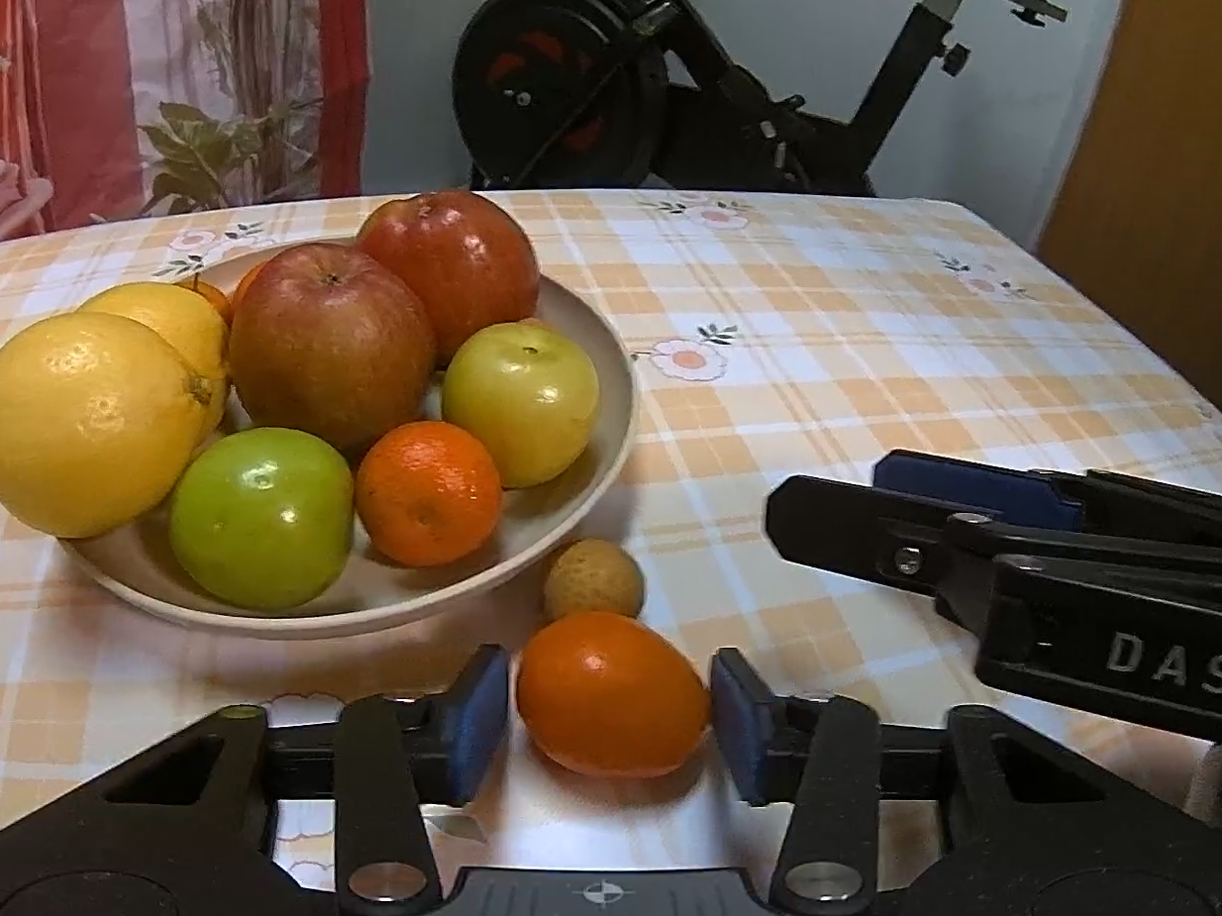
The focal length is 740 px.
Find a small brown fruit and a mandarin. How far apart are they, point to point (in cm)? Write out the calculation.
Small brown fruit: pixel (593, 578), depth ≈ 17.8 cm
Mandarin: pixel (428, 492), depth ≈ 17.8 cm
Difference in the image plane ≈ 4.5 cm
Depth difference = 17.8 - 17.8 = 0.0 cm
Total distance = √(difference in the image plane² + depth difference²) = √(4.5² + 0.0²) = 4.5 cm
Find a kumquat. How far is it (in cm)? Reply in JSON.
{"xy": [611, 695], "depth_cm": 13.7}
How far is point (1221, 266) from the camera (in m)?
0.555
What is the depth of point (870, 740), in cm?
8.8
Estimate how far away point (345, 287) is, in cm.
19.4
